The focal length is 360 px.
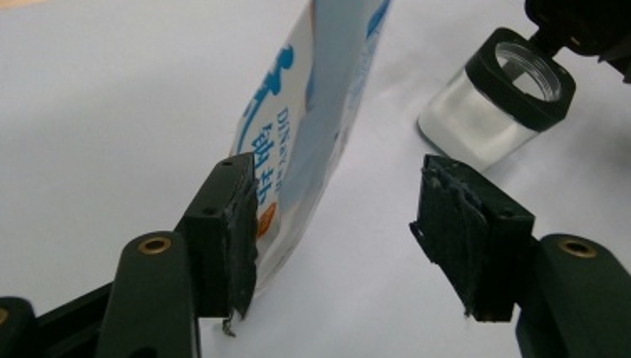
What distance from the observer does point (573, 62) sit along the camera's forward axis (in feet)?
1.593

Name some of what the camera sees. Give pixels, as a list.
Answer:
- pouch (317, 102)

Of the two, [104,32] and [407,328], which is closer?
[407,328]

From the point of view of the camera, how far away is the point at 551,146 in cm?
37.1

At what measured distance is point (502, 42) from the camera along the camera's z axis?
0.896 feet

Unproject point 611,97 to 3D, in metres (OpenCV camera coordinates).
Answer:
(0.375, -0.103, 0.470)

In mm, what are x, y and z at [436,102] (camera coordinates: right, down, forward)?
(96, -61, 294)

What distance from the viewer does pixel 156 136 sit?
228 mm

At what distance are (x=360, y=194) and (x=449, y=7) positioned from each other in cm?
31.9

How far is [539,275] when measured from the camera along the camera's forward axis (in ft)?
0.229

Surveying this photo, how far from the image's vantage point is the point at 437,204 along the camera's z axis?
0.099m

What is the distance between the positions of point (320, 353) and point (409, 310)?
0.065 meters

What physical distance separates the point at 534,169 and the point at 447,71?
128 mm

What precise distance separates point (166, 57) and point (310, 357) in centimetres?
22.4

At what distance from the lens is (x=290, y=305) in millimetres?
205

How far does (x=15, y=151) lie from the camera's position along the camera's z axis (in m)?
0.194

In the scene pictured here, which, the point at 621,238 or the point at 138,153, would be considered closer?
the point at 138,153

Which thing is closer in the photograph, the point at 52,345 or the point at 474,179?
the point at 52,345
